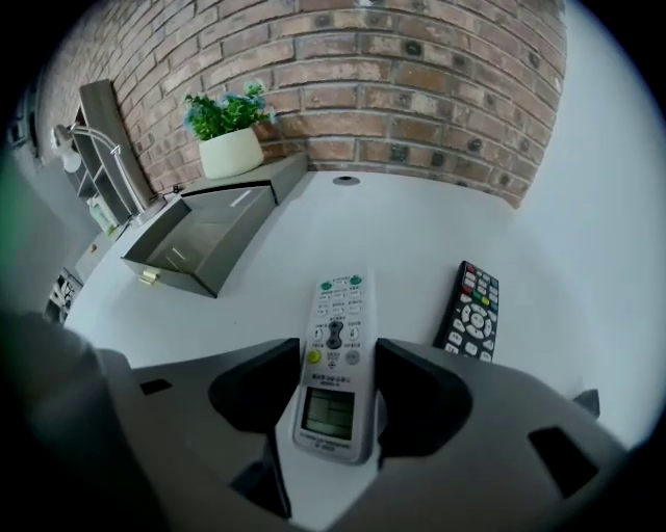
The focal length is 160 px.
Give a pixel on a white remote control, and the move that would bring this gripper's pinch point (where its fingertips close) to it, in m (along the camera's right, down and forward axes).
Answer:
(336, 311), offset (0.007, -0.019, 0.004)

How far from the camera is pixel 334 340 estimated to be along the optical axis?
100 mm

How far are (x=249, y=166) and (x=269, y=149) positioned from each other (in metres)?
0.136

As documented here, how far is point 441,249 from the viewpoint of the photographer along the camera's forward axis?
0.179m

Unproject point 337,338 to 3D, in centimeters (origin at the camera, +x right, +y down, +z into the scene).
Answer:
(0.1, 5.0, 10.0)

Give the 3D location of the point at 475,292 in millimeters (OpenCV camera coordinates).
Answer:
(129, 26, 118)

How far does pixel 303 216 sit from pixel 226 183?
0.530 ft

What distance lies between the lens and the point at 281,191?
0.825ft

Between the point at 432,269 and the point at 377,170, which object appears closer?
the point at 432,269

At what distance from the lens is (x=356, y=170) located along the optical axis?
0.356m

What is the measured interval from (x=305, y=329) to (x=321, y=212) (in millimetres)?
173

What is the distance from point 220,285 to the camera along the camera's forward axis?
0.145m

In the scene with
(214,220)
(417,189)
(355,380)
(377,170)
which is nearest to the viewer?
(355,380)

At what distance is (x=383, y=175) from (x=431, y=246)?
0.252m

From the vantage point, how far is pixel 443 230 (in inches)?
8.14

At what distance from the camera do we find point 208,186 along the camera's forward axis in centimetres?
22.9

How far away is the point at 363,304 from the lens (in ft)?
0.371

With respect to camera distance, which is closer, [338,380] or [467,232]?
[338,380]
